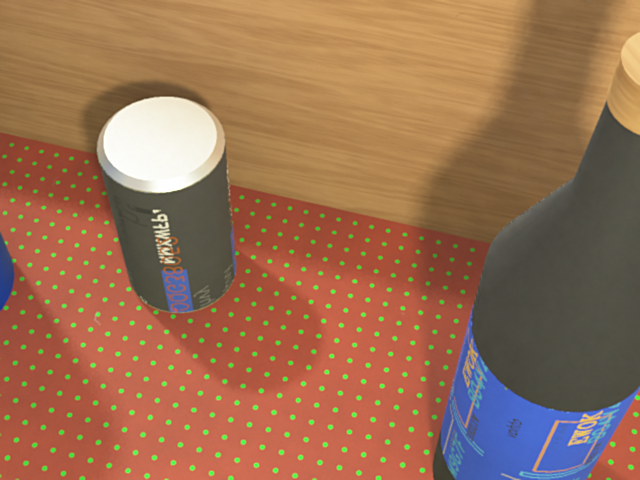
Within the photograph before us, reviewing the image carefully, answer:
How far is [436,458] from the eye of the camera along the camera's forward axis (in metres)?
0.52

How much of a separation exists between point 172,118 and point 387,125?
12.5 cm

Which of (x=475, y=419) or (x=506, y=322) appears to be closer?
(x=506, y=322)

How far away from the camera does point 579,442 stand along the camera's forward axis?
1.349 feet

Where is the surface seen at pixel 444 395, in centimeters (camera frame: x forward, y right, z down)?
(55.8, 7.1, 8.8)

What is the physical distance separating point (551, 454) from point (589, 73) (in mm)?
193

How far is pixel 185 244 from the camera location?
0.53 m

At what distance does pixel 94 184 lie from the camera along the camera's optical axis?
0.65m

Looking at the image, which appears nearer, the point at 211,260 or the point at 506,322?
the point at 506,322

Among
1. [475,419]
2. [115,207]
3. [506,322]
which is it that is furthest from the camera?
[115,207]

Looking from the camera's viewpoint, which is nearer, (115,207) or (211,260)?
(115,207)

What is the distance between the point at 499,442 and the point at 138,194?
213 millimetres

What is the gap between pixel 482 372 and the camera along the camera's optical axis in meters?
0.41

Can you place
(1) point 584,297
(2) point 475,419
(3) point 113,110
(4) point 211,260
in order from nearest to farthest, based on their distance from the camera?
(1) point 584,297 < (2) point 475,419 < (4) point 211,260 < (3) point 113,110

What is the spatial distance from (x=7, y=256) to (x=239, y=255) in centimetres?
13.9

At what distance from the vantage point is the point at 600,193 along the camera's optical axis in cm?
32.0

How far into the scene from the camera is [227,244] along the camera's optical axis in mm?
562

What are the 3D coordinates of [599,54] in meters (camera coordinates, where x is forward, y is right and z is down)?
(0.482, 0.137, -0.091)

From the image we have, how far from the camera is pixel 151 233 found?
0.52 m

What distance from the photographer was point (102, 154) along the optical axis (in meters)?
0.50

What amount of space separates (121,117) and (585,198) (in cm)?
27.3

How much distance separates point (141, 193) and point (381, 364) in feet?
0.57

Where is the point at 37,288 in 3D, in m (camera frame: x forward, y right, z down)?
(0.596, -0.171, 0.029)
